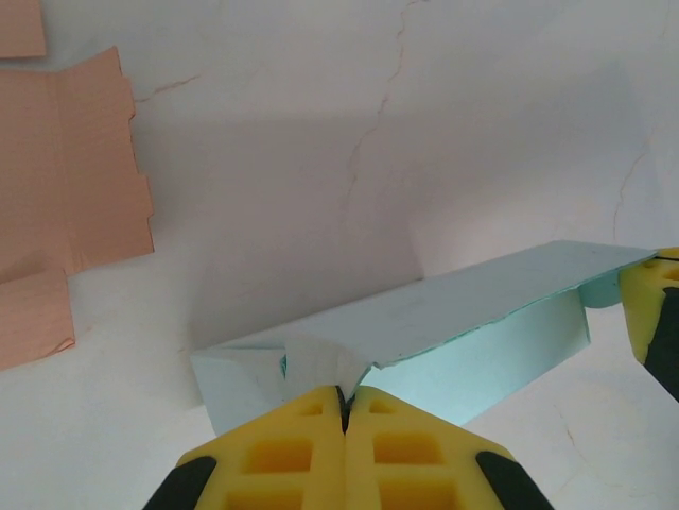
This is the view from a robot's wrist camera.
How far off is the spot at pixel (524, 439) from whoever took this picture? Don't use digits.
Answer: twelve inches
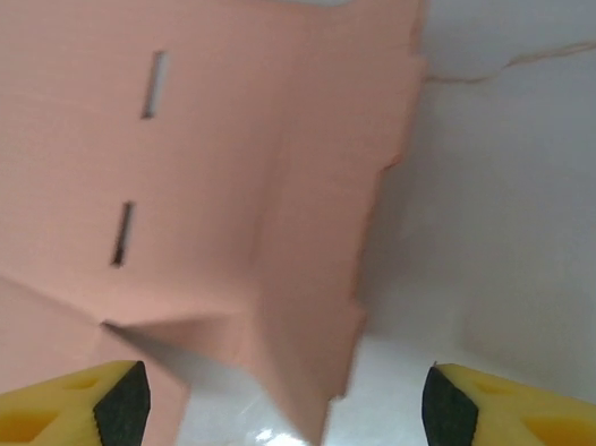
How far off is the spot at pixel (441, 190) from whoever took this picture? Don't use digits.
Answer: four inches
